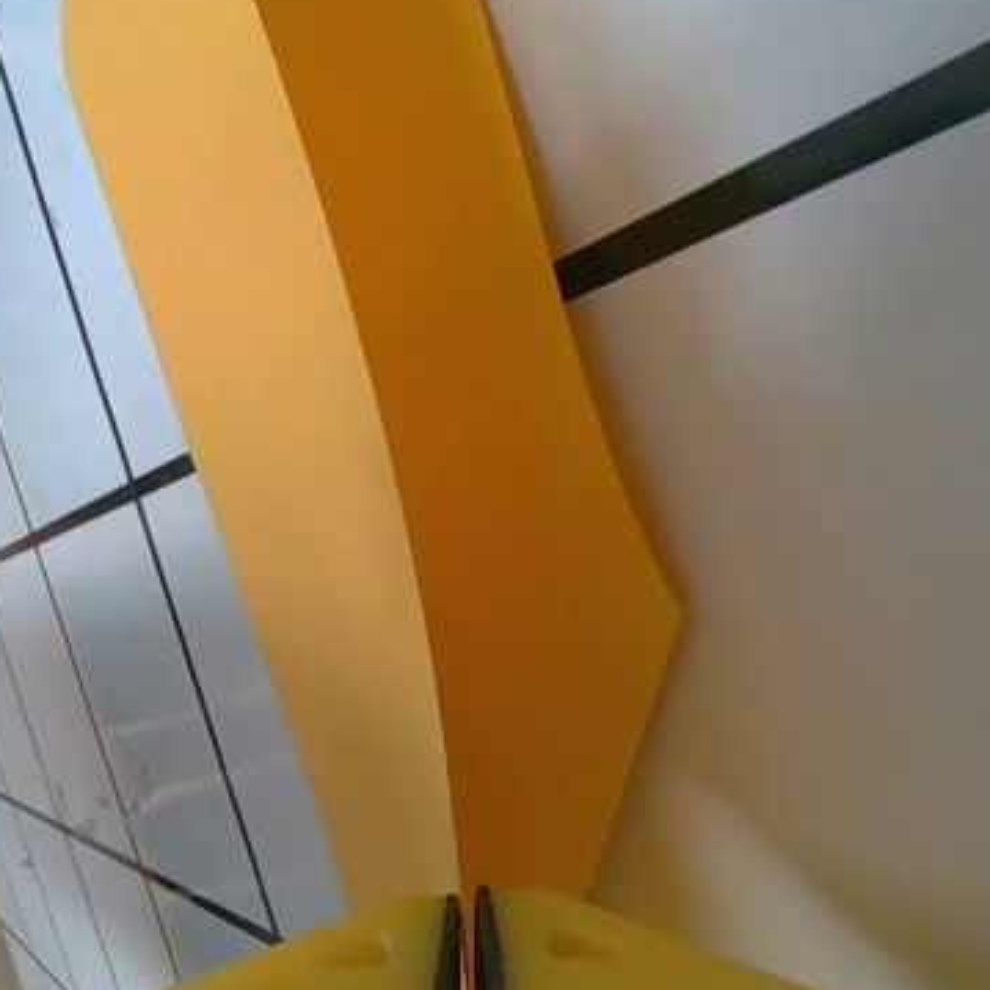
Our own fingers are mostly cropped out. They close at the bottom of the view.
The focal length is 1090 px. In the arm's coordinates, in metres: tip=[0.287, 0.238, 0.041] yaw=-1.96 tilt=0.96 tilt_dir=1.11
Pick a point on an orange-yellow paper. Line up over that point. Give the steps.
Orange-yellow paper: pixel (467, 616)
Going straight down, the gripper lands at: (709, 817)
Error right in the picture ≈ -0.018 m
Error up in the picture ≈ 0.020 m
Picture right, in the arm's axes = (cos(yaw), sin(yaw)) = (cos(-1.96), sin(-1.96)) = (-0.379, -0.925)
Picture up, in the arm's axes = (-sin(yaw), cos(yaw)) = (0.925, -0.379)
Move = error right × picture right + error up × picture up = -0.018 × (-0.379, -0.925) + 0.020 × (0.925, -0.379) = (0.025, 0.009) m
Goal = tip + move = (0.287, 0.238) + (0.025, 0.009) = (0.312, 0.247) m
Length of the move = √(0.025² + 0.009²) = 0.027 m
Already lined up (within 0.02 m)? 0.027 ≥ 0.02, so no
